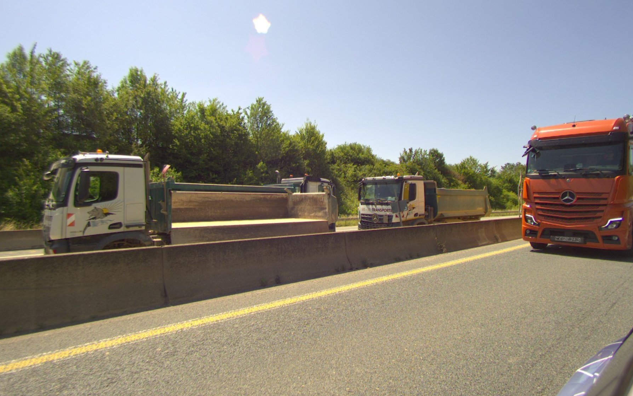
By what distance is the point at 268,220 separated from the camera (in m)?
12.4

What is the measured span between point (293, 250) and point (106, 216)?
4.79 m

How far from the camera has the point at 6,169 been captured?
73.9ft

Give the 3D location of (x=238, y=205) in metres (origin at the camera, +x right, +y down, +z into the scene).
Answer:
(-2.98, 0.26, 13.27)

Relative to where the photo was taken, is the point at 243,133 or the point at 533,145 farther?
the point at 243,133

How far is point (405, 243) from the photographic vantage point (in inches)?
372

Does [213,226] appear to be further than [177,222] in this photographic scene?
No

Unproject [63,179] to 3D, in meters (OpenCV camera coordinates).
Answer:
(-5.77, -0.40, 7.84)

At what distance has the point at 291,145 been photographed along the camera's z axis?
135ft

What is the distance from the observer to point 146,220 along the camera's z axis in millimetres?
10657

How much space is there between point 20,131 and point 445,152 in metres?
63.0

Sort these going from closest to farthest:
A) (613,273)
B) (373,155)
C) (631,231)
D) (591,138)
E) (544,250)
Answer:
(613,273)
(631,231)
(591,138)
(544,250)
(373,155)

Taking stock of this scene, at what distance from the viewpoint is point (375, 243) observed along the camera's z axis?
28.2 feet

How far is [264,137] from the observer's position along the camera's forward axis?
36840 mm

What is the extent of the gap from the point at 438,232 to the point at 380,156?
46.7 meters

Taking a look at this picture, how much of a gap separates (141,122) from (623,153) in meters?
32.8

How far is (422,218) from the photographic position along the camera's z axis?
14.9 meters

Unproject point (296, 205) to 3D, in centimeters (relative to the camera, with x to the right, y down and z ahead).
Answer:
(-86, 32, 1462)

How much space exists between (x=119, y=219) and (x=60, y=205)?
1232 mm

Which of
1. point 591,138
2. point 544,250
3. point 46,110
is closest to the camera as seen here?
point 591,138

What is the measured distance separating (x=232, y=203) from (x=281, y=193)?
7.68ft

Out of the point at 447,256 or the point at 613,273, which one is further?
the point at 447,256

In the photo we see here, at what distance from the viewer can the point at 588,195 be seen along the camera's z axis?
9625mm
